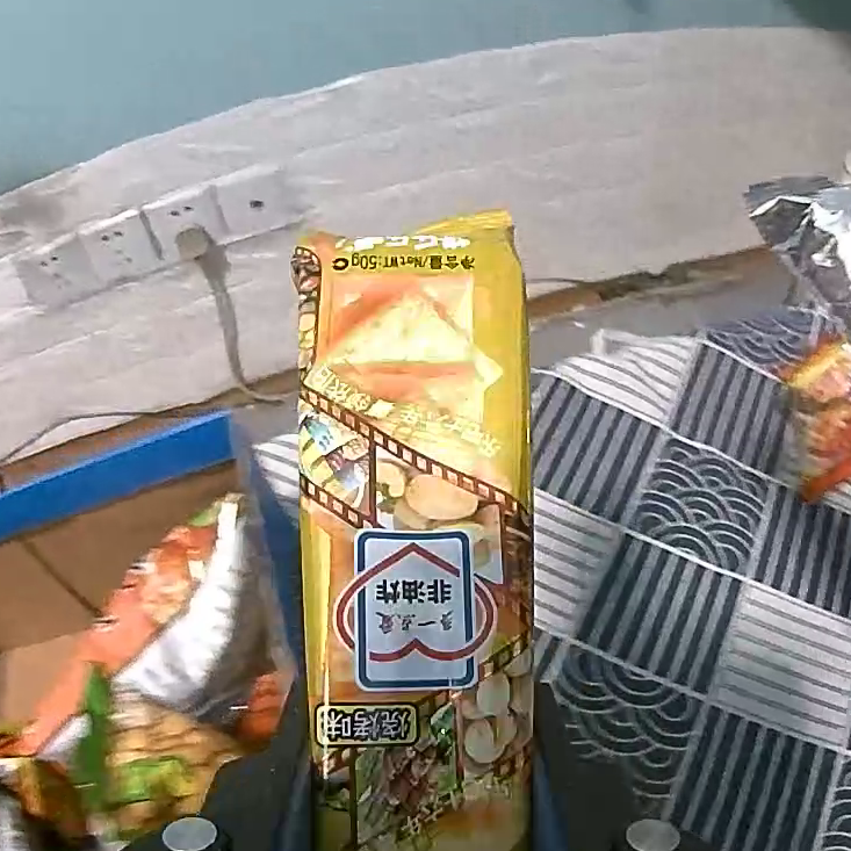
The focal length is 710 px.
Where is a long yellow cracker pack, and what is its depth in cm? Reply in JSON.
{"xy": [409, 329], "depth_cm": 11.6}
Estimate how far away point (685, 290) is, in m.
1.011
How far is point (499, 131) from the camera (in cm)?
76.4
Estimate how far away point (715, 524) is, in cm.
36.4
